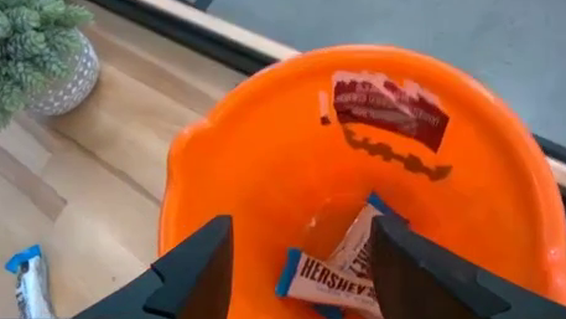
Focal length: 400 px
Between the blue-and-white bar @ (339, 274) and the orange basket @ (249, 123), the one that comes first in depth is the orange basket.
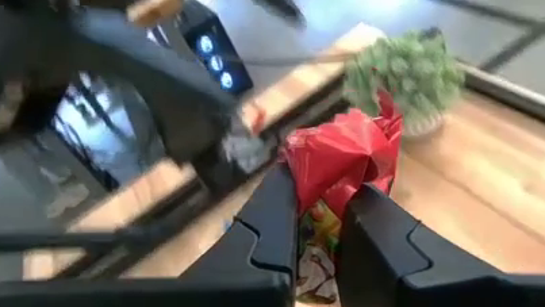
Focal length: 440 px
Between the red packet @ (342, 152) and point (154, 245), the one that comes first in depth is the red packet @ (342, 152).
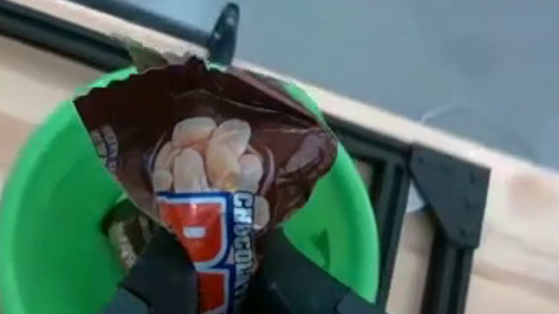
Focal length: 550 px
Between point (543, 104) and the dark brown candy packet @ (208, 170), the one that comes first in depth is the dark brown candy packet @ (208, 170).
